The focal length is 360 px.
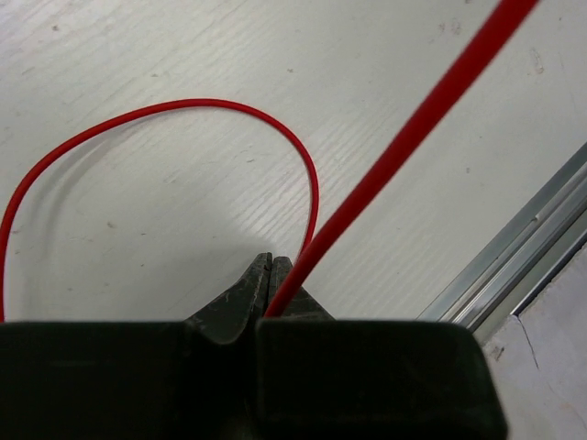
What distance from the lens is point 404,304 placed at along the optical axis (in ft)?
0.60

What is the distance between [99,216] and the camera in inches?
5.42

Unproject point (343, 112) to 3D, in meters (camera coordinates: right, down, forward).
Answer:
(0.025, -0.049, 0.159)

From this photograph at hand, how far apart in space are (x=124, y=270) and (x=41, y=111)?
0.07 m

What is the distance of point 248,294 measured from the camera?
9.9 centimetres

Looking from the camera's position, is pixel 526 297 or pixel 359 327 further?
pixel 526 297

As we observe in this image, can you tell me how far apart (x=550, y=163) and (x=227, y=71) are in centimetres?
18.0

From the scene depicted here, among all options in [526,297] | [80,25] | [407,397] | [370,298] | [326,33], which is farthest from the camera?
[526,297]

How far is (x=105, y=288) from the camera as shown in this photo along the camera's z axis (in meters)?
0.14

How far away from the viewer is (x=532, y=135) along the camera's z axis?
191 mm

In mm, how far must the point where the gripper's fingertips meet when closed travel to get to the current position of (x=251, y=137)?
53

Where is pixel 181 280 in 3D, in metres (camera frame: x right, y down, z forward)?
(-0.044, 0.024, 0.150)

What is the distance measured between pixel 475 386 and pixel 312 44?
15.0cm

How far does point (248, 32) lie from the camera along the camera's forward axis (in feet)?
0.47

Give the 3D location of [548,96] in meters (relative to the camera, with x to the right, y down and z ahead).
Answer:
(0.140, -0.068, 0.190)

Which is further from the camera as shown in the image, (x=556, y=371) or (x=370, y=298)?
(x=556, y=371)

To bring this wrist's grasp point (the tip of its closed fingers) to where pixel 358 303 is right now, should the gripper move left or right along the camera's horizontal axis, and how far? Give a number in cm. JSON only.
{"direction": "right", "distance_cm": 4.0}

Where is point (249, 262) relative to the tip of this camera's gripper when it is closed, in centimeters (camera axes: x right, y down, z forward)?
(-1.1, 0.0, 0.7)

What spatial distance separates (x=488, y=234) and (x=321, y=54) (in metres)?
0.13

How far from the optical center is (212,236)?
15.1cm

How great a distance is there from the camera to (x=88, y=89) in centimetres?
13.1

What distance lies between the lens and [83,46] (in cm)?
12.8

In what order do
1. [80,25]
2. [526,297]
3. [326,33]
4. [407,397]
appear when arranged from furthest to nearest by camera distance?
1. [526,297]
2. [326,33]
3. [80,25]
4. [407,397]

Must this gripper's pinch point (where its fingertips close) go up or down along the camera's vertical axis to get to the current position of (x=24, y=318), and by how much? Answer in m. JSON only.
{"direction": "down", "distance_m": 0.019}

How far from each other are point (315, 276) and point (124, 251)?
83 millimetres

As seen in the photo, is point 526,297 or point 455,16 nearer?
point 455,16

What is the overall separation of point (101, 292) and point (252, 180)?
2.97 inches
